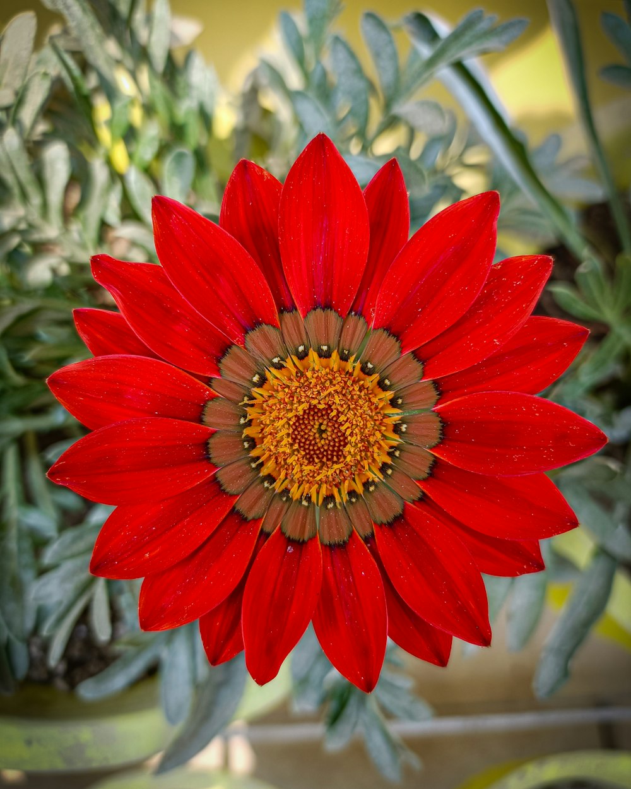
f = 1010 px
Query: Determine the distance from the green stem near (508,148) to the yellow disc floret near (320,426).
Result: 0.062 meters
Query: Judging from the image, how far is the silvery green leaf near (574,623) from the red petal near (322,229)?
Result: 0.094 meters
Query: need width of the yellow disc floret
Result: 0.023 meters
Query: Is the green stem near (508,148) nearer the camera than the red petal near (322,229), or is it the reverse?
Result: the red petal
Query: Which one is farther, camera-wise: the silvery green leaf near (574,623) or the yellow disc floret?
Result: the silvery green leaf
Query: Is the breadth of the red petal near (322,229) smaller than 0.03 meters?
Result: yes
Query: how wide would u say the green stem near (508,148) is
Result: 0.005 meters
